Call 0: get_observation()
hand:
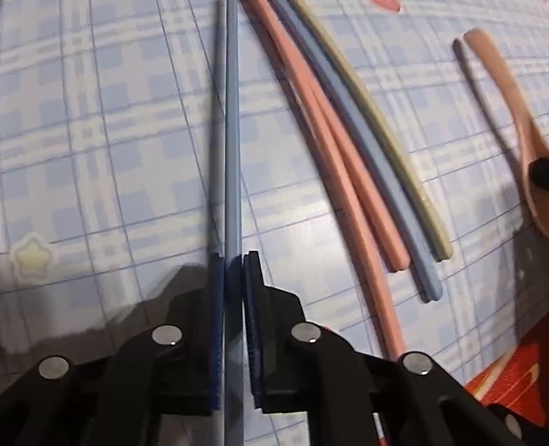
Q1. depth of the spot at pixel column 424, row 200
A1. around 16.5 cm

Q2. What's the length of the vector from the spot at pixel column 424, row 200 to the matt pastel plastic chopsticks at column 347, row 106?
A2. around 5.8 cm

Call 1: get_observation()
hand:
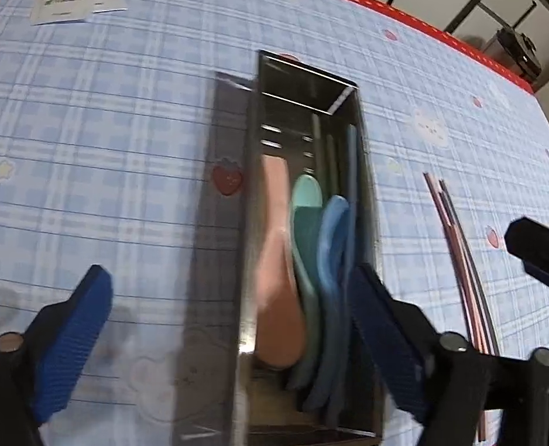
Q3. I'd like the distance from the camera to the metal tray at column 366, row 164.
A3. around 26.5 cm

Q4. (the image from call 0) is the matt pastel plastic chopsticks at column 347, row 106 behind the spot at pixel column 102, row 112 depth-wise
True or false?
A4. true

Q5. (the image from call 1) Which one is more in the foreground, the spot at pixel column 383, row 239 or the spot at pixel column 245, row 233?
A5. the spot at pixel column 245, row 233

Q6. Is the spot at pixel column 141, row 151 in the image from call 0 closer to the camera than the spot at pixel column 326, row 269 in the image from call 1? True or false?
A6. true

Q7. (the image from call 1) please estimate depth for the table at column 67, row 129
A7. around 21.7 cm

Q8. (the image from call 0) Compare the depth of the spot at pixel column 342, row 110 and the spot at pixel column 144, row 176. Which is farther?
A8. the spot at pixel column 342, row 110

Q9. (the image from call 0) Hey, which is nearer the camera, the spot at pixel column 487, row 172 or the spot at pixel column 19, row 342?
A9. the spot at pixel column 19, row 342

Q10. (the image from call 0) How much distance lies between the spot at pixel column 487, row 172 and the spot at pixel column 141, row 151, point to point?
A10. around 18.8 cm

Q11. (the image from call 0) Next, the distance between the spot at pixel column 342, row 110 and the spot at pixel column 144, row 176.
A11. around 9.5 cm

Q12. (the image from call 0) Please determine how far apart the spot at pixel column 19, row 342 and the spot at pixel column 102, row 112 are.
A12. around 10.4 cm

